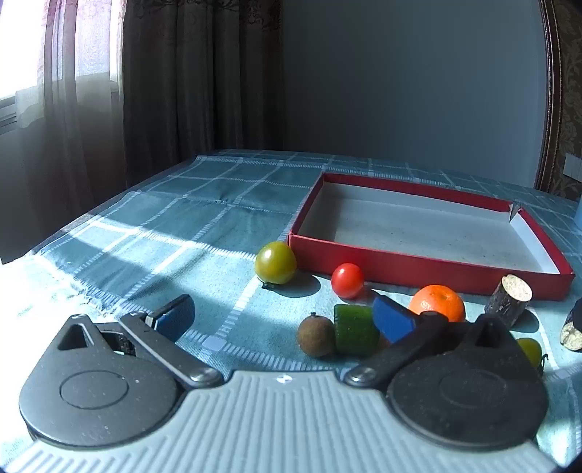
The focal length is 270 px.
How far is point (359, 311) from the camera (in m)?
0.154
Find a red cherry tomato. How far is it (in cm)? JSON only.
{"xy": [348, 276], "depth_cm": 20.1}
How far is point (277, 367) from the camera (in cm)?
15.0
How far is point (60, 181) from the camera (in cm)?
54.8
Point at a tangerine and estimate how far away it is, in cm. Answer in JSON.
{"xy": [441, 299], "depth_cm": 15.8}
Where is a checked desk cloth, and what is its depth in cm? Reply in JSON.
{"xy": [191, 230], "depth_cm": 30.3}
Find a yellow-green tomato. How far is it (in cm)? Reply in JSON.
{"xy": [275, 263], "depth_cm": 21.2}
